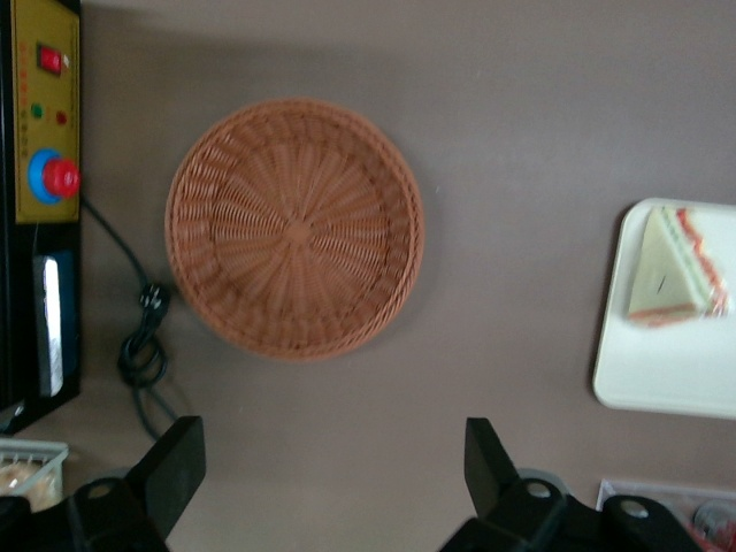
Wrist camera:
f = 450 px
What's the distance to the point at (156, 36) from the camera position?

About 51.8 cm

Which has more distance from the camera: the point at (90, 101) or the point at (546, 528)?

The point at (90, 101)

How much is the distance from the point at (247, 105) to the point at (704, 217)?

About 57.3 cm

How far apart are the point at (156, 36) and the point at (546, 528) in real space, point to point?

About 61.6 cm

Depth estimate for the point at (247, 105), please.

About 52.9 cm

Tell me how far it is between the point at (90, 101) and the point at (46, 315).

About 25.8 cm

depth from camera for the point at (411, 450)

About 59.8 cm

